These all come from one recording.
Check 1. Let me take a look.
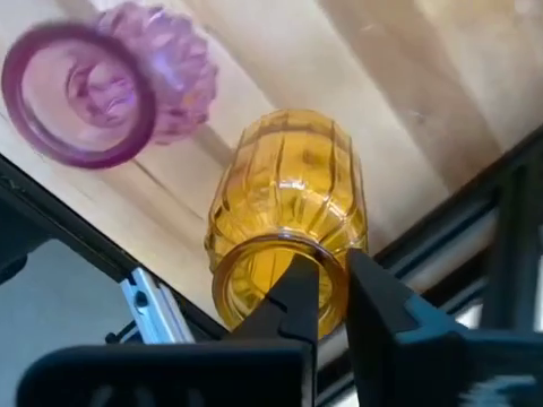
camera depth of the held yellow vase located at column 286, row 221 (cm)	10.3
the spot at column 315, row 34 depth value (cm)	19.6
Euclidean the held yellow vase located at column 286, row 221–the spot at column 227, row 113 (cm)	12.4
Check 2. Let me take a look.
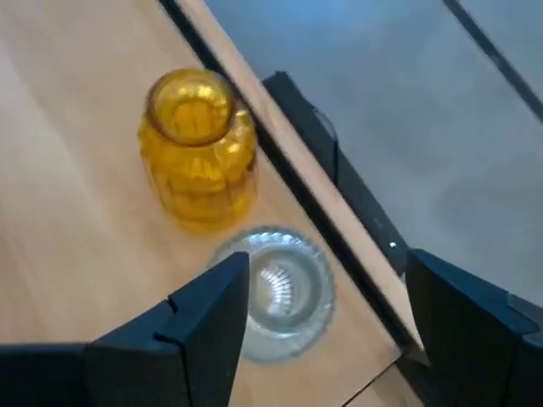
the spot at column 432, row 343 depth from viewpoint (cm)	8.6
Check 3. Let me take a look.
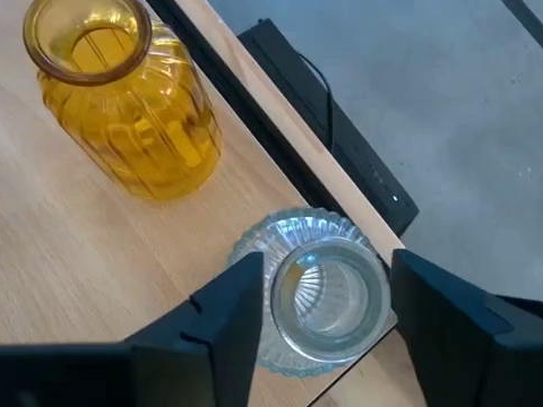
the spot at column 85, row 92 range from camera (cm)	12.0
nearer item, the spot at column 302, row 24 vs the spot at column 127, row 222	spot at column 127, row 222
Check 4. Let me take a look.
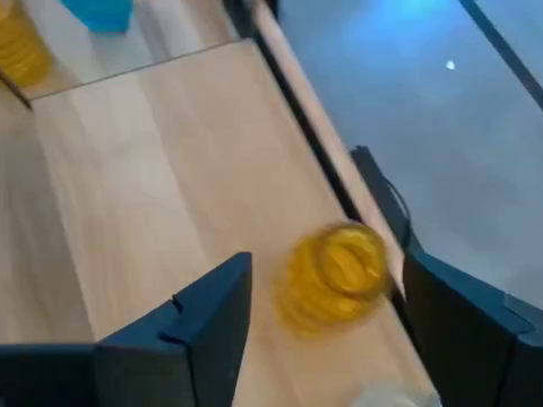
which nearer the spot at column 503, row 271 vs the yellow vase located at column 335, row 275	yellow vase located at column 335, row 275
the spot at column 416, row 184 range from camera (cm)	126.9
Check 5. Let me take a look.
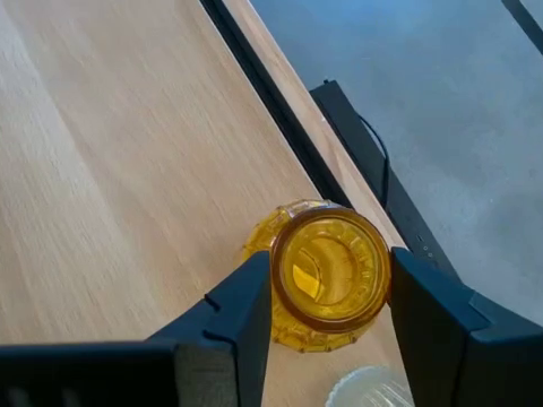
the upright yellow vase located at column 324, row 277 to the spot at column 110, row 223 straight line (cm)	15.1
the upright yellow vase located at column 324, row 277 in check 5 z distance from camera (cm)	10.6
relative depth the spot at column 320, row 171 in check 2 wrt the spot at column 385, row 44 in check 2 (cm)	-106.9
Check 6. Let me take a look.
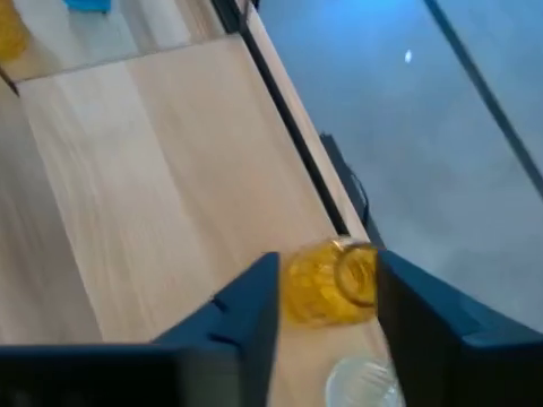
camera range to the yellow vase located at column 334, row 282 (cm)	20.6
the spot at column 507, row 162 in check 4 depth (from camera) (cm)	131.2
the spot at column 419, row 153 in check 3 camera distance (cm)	116.7
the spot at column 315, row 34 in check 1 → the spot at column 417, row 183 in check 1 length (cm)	11.3
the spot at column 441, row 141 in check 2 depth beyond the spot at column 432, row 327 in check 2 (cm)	120.5
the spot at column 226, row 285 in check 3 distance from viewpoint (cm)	8.1
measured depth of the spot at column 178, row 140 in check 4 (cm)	30.3
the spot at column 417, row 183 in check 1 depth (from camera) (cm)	23.4
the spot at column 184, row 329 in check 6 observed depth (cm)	6.3
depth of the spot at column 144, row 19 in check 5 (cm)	24.2
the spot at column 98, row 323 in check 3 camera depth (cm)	20.2
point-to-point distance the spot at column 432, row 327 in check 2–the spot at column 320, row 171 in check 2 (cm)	23.3
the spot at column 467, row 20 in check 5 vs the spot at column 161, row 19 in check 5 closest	spot at column 161, row 19 in check 5
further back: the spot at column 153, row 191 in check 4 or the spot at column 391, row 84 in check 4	spot at column 391, row 84 in check 4
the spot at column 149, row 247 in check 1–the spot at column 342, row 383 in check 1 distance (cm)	17.1
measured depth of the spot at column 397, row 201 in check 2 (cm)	121.2
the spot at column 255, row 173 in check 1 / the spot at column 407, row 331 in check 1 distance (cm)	7.0
